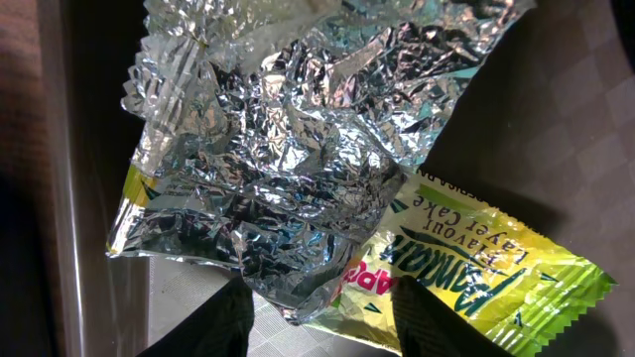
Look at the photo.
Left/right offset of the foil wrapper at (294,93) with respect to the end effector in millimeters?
left: 4
